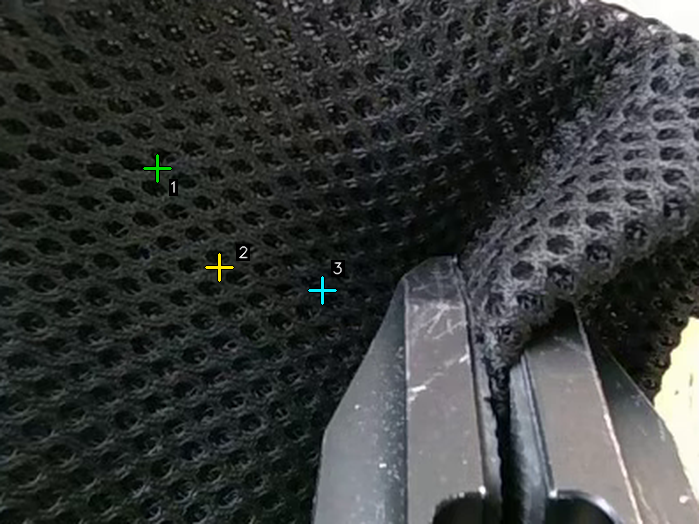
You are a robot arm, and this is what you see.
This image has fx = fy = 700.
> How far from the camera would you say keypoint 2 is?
~86 mm
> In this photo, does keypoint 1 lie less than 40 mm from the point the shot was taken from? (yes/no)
no
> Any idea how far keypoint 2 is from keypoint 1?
~14 mm
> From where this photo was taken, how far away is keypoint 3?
~91 mm
